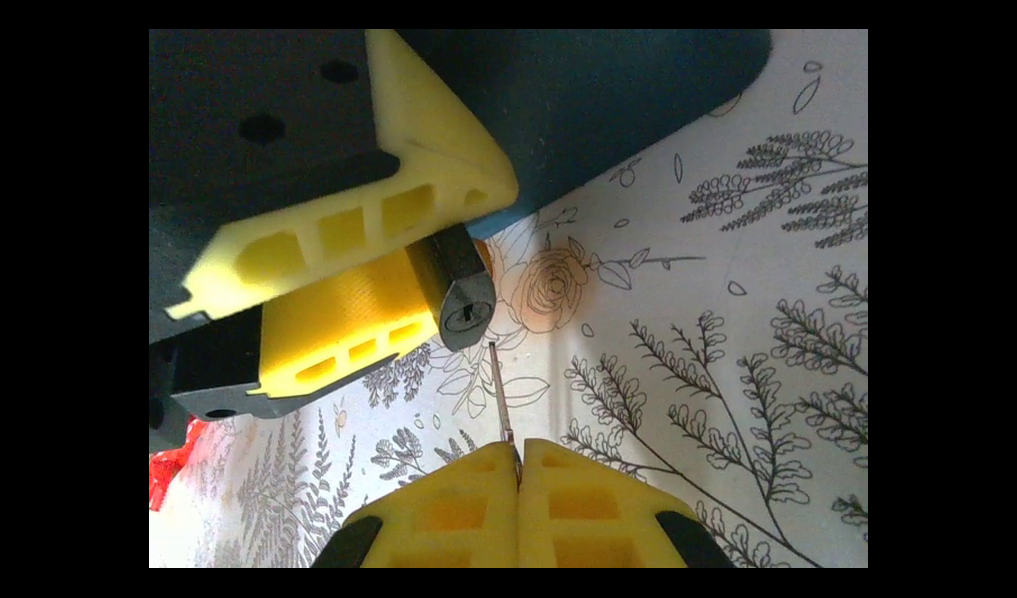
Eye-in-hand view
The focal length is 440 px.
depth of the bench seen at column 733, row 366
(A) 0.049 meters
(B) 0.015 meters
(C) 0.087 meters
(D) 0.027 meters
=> (C)
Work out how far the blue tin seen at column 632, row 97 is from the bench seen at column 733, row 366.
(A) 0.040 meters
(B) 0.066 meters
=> (B)
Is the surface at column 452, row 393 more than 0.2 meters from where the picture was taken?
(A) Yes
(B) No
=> (B)
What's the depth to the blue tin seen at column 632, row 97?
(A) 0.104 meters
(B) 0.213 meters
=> (A)
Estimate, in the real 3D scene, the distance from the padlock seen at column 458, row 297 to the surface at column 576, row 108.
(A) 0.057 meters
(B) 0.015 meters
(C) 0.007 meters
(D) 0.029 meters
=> (A)
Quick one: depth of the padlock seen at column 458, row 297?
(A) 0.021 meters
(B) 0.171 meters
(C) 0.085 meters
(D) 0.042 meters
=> (C)
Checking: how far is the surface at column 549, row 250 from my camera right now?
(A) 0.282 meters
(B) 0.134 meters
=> (B)
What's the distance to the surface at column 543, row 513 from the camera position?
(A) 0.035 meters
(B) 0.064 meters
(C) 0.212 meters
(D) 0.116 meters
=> (B)
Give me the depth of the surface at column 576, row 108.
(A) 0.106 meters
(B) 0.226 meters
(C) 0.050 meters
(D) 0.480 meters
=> (A)
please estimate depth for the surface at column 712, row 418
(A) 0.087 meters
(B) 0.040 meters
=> (A)
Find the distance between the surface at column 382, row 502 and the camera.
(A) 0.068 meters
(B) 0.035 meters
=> (A)
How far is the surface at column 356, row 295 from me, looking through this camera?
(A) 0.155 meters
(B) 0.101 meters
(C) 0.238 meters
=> (B)
